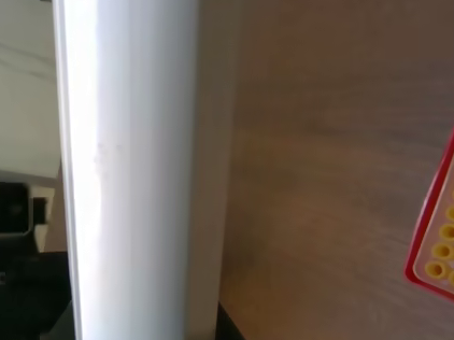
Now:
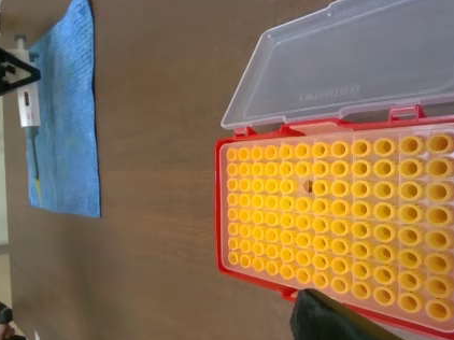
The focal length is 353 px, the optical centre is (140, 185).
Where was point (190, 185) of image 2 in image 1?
[335, 163]
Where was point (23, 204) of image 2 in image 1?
hidden
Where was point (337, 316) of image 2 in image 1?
on the gripper
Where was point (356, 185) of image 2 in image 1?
out of view
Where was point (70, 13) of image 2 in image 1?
out of view
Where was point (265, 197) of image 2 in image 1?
out of view
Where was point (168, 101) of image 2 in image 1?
[331, 55]
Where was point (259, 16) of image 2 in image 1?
out of view
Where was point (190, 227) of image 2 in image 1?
[318, 212]
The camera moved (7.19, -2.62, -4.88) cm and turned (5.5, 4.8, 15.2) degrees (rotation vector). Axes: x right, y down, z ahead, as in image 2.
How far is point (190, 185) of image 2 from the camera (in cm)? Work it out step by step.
In image 1: (335, 163)
Lens distortion: small
Corrected for the turn = (335, 163) rotated by (-5.5, -4.8, -15.2) degrees = (290, 153)
Disparity in x = 290 - 190 = 100 px
Pixels from centre = 290 - 140 = 150 px
Depth = (focal length × move right - pixels from centre × move ahead) / disparity = (353 × 7.19 - 150 × (-4.88)) / 100 = (2538.07 - (-732)) / 100 = 3270.07 / 100 = 32.7 cm
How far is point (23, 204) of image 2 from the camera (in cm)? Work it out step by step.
In image 1: hidden, so can't triangulate
Depth by eye ≈ 78.0 cm
